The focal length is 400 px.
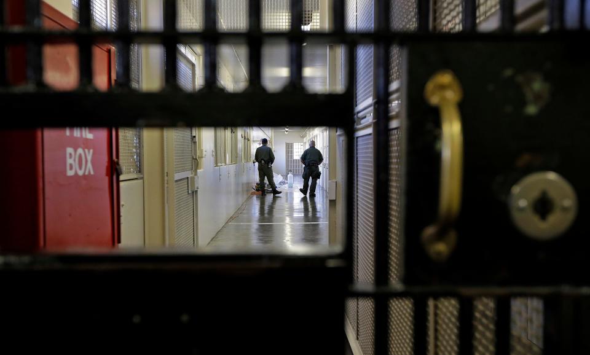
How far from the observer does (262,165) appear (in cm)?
1095

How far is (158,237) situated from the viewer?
3273mm

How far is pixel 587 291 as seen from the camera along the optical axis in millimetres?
624

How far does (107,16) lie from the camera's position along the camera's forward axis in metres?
2.35

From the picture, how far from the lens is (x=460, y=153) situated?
0.53 metres

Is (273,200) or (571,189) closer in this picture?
(571,189)

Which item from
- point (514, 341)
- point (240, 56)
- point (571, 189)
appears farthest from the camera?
point (240, 56)

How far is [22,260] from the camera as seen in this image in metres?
0.60

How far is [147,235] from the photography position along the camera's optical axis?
3158 millimetres

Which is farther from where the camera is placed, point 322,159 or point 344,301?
point 322,159

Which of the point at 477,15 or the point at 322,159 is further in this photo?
the point at 322,159

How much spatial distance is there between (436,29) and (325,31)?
72cm

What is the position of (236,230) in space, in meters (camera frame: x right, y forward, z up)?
(-0.91, 6.17, -0.83)

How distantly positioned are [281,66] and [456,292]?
818 centimetres

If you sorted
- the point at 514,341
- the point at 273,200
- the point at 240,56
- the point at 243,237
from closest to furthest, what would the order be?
1. the point at 514,341
2. the point at 243,237
3. the point at 240,56
4. the point at 273,200

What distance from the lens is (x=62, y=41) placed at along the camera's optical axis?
2.10 feet

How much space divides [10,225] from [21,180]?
0.13m

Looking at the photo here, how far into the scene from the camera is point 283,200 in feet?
33.8

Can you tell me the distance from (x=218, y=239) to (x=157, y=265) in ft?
16.7

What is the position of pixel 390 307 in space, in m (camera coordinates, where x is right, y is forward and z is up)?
(0.40, 1.64, -0.54)

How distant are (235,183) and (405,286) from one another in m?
7.51

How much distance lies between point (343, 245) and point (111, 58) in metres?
1.39

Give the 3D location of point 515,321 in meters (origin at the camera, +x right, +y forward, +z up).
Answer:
(0.49, 0.89, -0.32)
